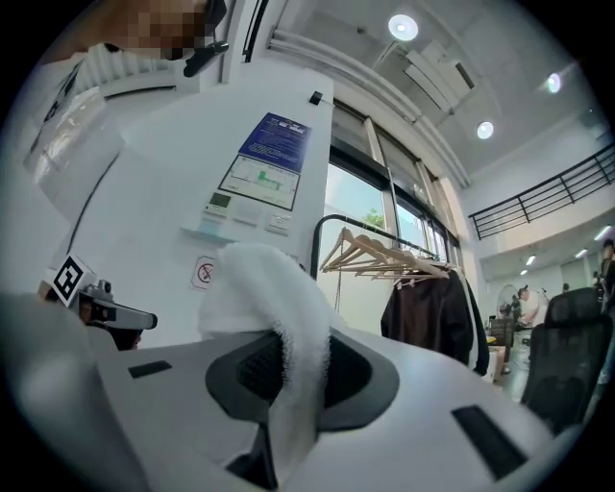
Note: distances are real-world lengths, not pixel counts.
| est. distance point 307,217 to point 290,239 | 0.125 m |
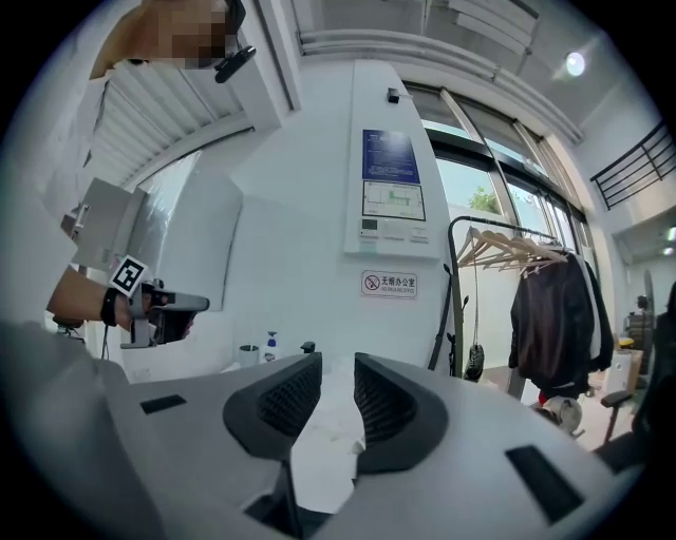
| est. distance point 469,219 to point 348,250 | 0.618 m |
